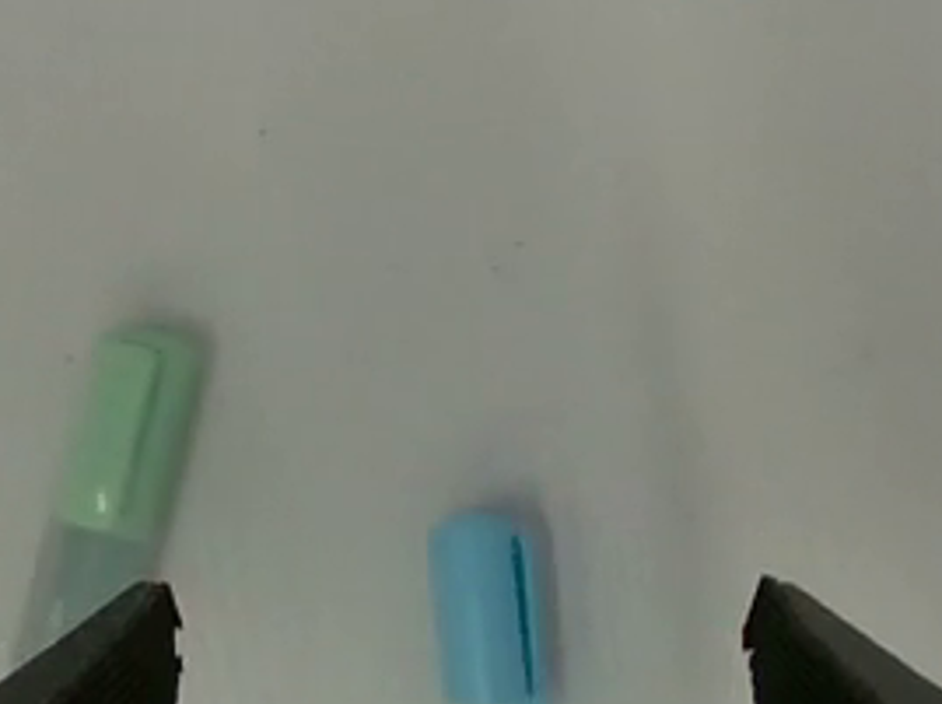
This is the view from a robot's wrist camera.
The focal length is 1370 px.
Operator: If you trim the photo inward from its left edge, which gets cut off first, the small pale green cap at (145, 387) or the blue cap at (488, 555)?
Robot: the small pale green cap
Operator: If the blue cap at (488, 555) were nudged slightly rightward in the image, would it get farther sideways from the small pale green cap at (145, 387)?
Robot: yes
